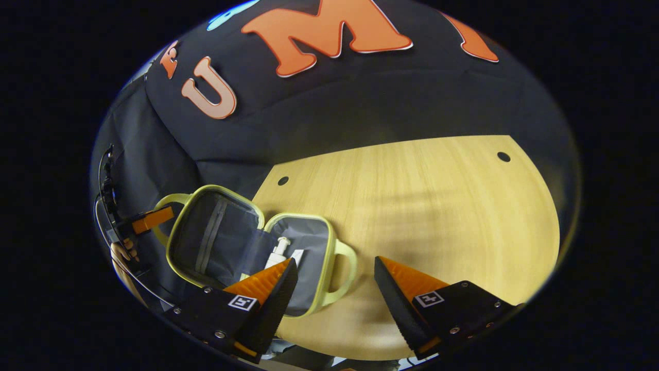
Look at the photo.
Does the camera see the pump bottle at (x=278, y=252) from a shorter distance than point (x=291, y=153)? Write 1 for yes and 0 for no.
1
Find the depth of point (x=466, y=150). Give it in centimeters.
That's 40.7 centimeters.
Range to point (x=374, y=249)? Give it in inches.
Roughly 14.1 inches from the viewpoint.
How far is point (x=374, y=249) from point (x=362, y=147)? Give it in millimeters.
About 448 millimeters, straight-line.
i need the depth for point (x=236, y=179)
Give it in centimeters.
I'd say 82.8 centimeters.
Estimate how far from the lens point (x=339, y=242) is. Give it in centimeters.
Around 37.1 centimeters.
